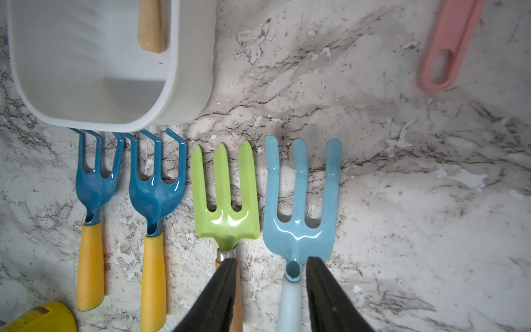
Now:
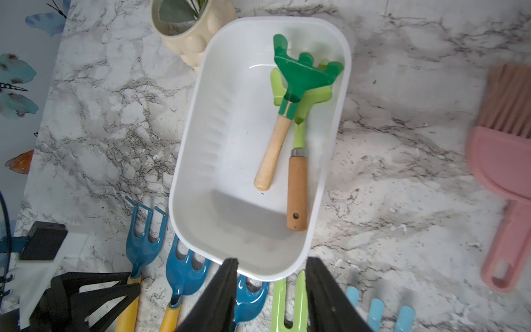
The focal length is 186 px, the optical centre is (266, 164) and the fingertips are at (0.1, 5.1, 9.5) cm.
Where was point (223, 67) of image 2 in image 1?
out of view
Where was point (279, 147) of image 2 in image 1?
out of view
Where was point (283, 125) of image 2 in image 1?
out of view
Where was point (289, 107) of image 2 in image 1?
out of view
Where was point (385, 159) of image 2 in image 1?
out of view
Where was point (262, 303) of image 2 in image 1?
[182, 193]
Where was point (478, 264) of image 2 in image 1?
[415, 69]
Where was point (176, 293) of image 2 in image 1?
[92, 210]
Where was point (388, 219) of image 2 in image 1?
[308, 46]
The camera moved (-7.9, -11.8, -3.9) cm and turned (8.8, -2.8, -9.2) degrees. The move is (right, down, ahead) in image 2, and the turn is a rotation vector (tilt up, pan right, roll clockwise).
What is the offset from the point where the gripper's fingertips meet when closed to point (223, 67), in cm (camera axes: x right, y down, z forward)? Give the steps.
Same point in image 1: out of view, so can't triangulate
Depth by eye ≈ 24.1 cm
Right of the camera ≈ -5.7 cm
Down from the camera ≈ -11.8 cm
Offset = (right, down, depth) - fingertips = (-5.7, -11.8, 24.1) - (0.1, 5.1, 9.5) = (-5.8, -16.9, 14.6) cm
Between the fingers? no
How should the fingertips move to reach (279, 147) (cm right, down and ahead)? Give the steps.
Same point in image 1: out of view, so can't triangulate
Depth by eye ≈ 22.2 cm
Right of the camera = (x - centre x) × depth / focal length = (279 - 266) × 22.2 / 186 = 1.6 cm
Down from the camera = (y - centre y) × depth / focal length = (147 - 164) × 22.2 / 186 = -2.0 cm
Offset = (right, down, depth) - fingertips = (1.6, -2.0, 22.2) - (0.1, 5.1, 9.5) = (1.5, -7.1, 12.7) cm
Between the fingers? no
